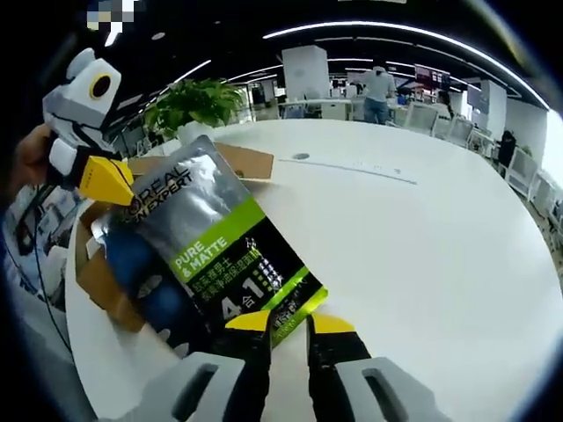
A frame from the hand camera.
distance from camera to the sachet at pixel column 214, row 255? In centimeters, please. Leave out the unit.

11.2

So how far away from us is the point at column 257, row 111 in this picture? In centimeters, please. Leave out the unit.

464.9

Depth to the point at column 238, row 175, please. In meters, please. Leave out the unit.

0.228

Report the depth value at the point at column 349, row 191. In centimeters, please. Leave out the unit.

27.2

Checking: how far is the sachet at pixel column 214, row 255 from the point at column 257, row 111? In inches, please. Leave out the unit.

225.8

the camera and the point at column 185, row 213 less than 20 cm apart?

yes

